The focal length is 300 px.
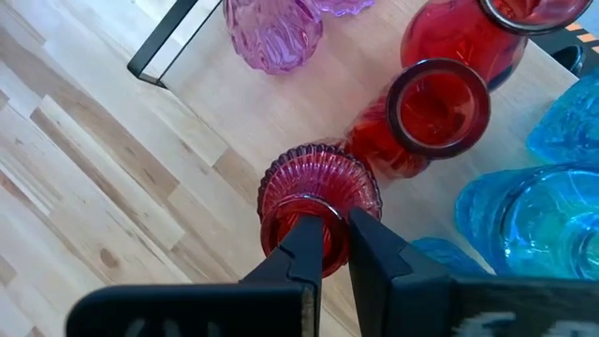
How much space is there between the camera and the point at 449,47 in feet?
0.52

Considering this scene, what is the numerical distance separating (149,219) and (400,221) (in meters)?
0.34

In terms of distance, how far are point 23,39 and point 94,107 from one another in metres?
0.14

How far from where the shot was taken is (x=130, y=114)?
40.6 centimetres

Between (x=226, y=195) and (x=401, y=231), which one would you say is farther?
(x=226, y=195)

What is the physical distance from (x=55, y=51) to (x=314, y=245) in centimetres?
52.4

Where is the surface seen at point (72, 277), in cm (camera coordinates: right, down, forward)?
(-33.2, 15.5, 42.5)

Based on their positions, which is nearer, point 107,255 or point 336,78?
point 336,78

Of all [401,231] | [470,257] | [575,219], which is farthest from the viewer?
[401,231]

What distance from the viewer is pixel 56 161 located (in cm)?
42.3

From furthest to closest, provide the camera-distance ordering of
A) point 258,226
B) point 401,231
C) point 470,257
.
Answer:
point 258,226 → point 401,231 → point 470,257

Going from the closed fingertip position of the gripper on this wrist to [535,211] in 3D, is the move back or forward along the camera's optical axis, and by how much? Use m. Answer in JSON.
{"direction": "forward", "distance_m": 0.029}

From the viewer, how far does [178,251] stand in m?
0.40

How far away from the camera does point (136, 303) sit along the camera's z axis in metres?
0.03

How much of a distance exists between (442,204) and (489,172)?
0.04 meters

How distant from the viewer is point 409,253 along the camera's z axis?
0.07 metres

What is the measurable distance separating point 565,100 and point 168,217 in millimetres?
419

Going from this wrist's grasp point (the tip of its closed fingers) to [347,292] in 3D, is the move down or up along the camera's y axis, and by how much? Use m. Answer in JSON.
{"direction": "down", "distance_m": 0.136}

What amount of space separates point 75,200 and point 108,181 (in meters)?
0.06

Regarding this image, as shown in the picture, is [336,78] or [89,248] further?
[89,248]

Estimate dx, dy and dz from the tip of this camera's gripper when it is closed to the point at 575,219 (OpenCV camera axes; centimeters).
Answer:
(10.5, 0.3, 1.9)

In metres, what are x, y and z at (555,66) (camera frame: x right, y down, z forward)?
(0.168, -0.068, 0.201)

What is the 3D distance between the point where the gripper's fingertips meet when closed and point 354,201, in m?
0.01

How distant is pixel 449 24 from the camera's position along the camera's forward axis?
0.519 ft

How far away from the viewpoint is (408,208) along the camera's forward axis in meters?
0.22

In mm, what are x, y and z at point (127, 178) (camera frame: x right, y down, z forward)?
(-242, 14, 409)

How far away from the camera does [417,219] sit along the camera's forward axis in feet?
0.72
